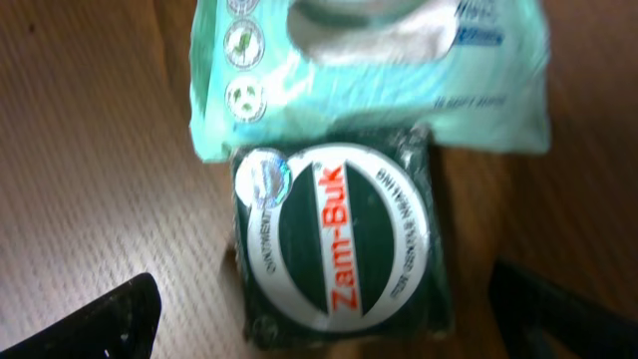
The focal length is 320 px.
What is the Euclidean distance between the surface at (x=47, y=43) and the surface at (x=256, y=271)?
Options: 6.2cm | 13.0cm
13.0cm
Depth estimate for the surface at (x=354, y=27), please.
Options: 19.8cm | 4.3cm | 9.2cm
9.2cm
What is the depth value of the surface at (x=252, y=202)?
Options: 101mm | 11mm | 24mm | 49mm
101mm
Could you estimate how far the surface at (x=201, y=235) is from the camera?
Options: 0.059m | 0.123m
0.123m
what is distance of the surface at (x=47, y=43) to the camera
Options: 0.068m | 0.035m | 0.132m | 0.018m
0.132m
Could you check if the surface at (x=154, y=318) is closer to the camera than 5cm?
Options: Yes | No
No
